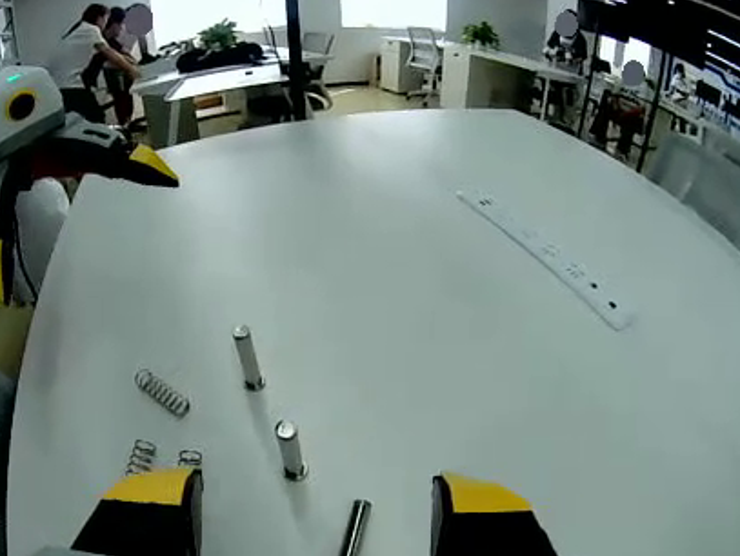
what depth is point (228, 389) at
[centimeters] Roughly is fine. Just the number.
27
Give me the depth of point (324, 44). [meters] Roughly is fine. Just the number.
2.33
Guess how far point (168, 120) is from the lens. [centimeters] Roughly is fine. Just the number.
212
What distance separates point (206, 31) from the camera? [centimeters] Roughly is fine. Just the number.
243
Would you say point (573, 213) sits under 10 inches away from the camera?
no
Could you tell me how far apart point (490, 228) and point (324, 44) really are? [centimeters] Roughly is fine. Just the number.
246
